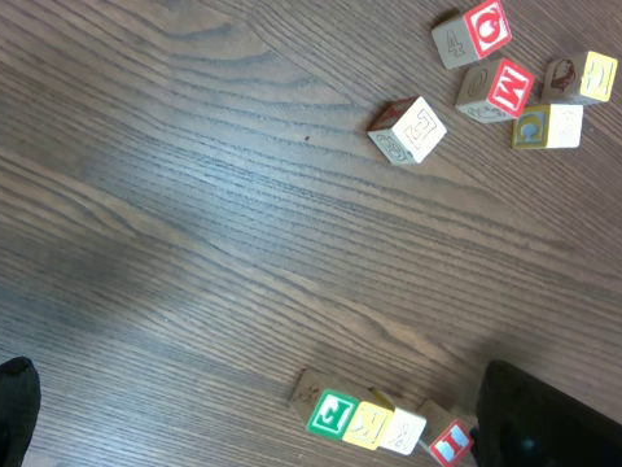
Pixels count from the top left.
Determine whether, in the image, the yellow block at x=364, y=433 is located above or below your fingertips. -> below
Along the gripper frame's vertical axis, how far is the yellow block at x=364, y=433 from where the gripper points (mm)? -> down: 172 millimetres
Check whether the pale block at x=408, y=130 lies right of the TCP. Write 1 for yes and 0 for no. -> 1
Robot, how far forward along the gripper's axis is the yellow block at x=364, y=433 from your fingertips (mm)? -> 123 millimetres
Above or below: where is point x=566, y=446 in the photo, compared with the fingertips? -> below
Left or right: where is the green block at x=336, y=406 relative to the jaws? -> right
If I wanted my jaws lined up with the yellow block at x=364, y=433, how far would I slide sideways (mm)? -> right: 76 millimetres
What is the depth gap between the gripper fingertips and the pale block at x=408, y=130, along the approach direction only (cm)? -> 18.9 centimetres
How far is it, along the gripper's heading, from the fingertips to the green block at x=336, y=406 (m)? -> 0.124 metres
